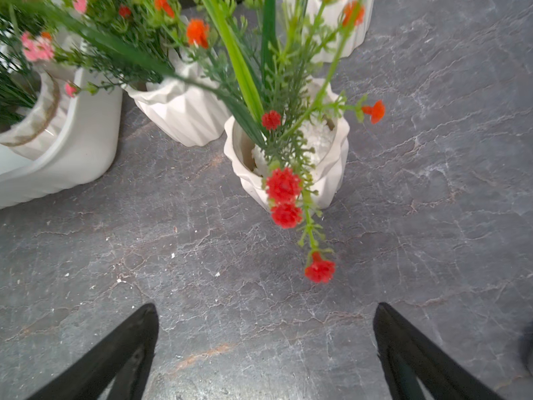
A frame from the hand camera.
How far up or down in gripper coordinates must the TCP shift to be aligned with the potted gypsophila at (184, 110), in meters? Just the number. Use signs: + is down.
-0.061

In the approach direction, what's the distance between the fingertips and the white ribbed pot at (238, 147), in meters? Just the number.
0.093

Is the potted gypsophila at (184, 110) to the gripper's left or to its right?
left

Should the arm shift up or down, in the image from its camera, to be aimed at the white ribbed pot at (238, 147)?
up

